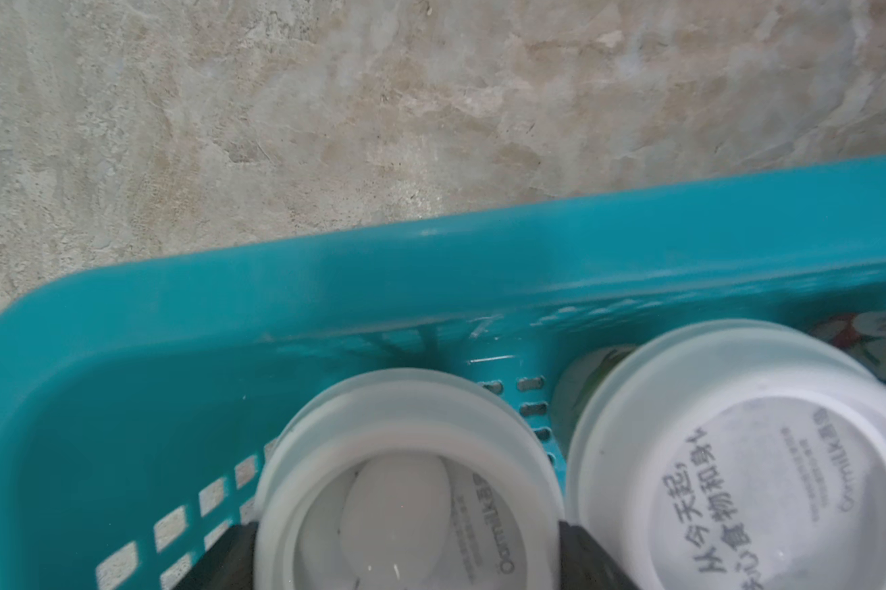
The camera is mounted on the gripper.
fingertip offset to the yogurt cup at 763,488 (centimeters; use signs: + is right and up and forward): [7, 1, 0]
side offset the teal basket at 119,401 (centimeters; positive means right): -5
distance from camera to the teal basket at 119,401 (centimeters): 8
